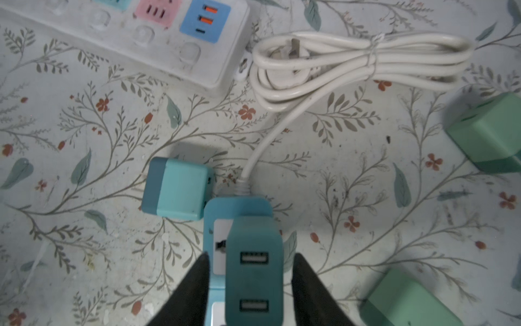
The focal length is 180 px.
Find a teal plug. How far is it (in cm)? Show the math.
Location: (254, 307)
Opposite edges: (226, 270), (282, 271)
Size in pixels = √((282 − 226)² + (271 − 270)²) = 56 px
Physical size ≈ 2.4 cm
Depth = focal length × physical size / size in pixels = 180 × 2.4 / 56 = 7.7 cm
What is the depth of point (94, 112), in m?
0.174
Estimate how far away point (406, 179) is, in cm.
15.5
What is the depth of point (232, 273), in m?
0.079
